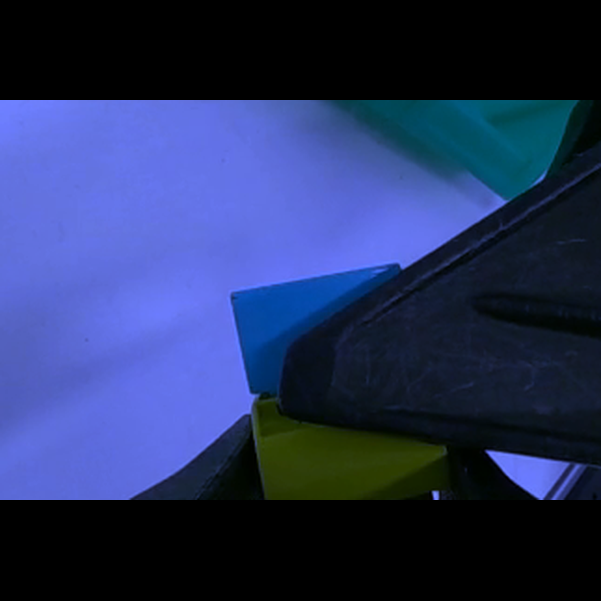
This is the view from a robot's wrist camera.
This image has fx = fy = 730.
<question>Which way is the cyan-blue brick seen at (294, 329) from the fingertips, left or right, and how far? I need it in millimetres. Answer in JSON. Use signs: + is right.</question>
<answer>{"right_mm": -9}</answer>
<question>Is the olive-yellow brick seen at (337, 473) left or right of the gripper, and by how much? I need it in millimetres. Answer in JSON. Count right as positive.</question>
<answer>{"right_mm": -1}</answer>
